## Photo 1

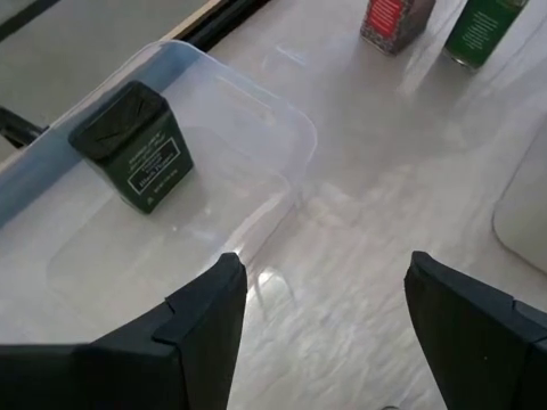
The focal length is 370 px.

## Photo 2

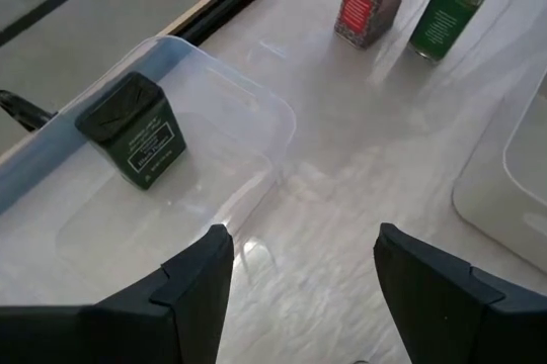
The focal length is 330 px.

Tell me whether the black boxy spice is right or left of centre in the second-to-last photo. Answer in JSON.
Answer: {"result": "left"}
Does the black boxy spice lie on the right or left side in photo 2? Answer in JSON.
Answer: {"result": "left"}
